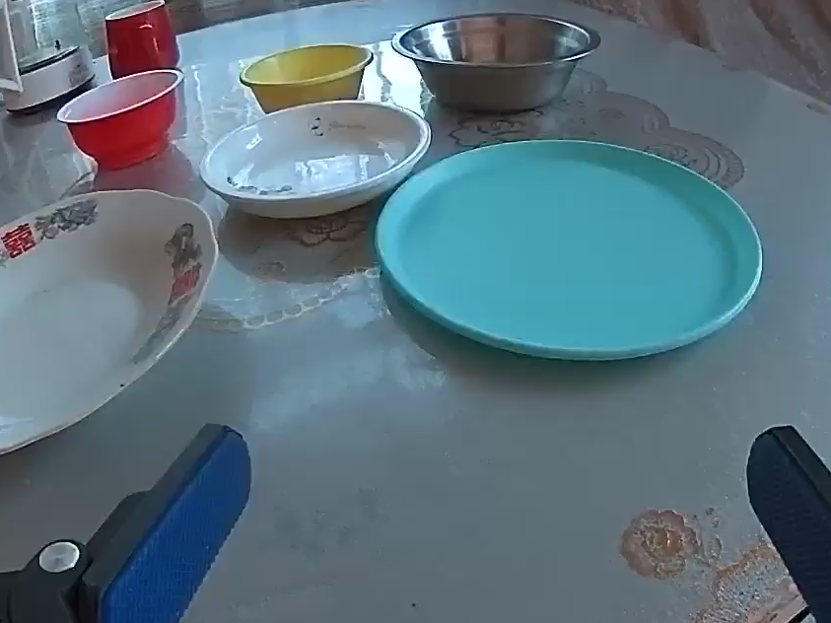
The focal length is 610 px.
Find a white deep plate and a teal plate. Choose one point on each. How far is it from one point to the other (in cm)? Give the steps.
White deep plate: at (69, 301), depth: about 26.8 cm
Teal plate: at (546, 247), depth: about 32.2 cm
Offset in the image plane: about 26.0 cm
Depth offset = 32.2 - 26.8 = 5.4 cm
Straight-line distance = sqrt(offset in the image plane^2 + depth offset^2) = sqrt(26.0^2 + 5.4^2) = 26.6 cm
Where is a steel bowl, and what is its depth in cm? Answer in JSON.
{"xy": [469, 83], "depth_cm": 45.7}
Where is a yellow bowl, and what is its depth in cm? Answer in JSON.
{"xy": [326, 78], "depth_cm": 44.8}
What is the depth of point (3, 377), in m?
0.219
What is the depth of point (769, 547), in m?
0.175
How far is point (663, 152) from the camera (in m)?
0.428
